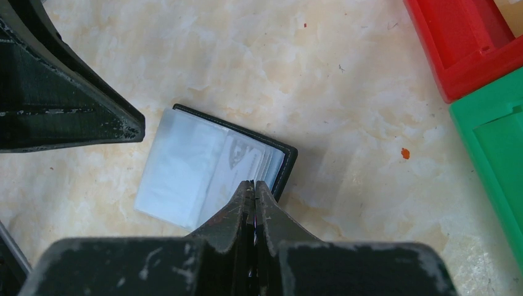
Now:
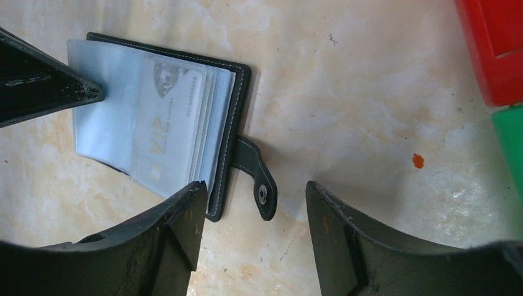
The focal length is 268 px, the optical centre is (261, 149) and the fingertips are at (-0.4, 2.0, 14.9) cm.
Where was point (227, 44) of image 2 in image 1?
[262, 71]
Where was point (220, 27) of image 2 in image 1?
[257, 59]
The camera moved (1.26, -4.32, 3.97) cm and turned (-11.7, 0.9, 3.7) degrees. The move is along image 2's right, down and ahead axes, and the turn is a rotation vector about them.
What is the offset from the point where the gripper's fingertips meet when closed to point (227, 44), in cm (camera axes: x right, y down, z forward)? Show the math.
Same point in image 1: (262, 71)
Lens distortion: small
With the camera's turn undone = (262, 71) rotated by (11.7, -0.9, -3.7) degrees = (250, 7)
Disparity in y = 7 - 44 = -37 px
Pixels from centre = 7 - 149 = -142 px
Depth = (focal length * move down - pixels from centre * move ahead) / disparity = (268 * (-4.32) - (-142) * 3.97) / (-37) = (-1157.76 - (-563.74)) / (-37) = -594.02 / (-37) = 16.1 cm
Right of the camera = (x - centre x) * depth / focal length = (227 - 261) * 16.1 / 268 = -2.0 cm
Down from the camera = (y - centre y) * depth / focal length = (44 - 149) * 16.1 / 268 = -6.3 cm
Offset = (right, down, depth) - fingertips = (-2.0, -6.3, 16.1) - (-0.4, 2.0, 14.9) = (-1.6, -8.3, 1.2) cm
If I closed now, would that point be between the fingertips? no
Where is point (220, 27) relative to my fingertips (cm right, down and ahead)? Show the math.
Same point in image 1: (257, 59)
Lens distortion: small
With the camera's turn undone = (257, 59) rotated by (11.7, -0.9, -3.7) degrees = (244, -7)
Disparity in y = -7 - 27 = -34 px
Pixels from centre = -7 - 149 = -156 px
Depth = (focal length * move down - pixels from centre * move ahead) / disparity = (268 * (-4.32) - (-156) * 3.97) / (-34) = (-1157.76 - (-619.32)) / (-34) = -538.44 / (-34) = 15.8 cm
Right of the camera = (x - centre x) * depth / focal length = (220 - 261) * 15.8 / 268 = -2.4 cm
Down from the camera = (y - centre y) * depth / focal length = (27 - 149) * 15.8 / 268 = -7.2 cm
Offset = (right, down, depth) - fingertips = (-2.4, -7.2, 15.8) - (-0.4, 2.0, 14.9) = (-2.0, -9.2, 0.9) cm
If I closed now, would that point be between the fingertips? no
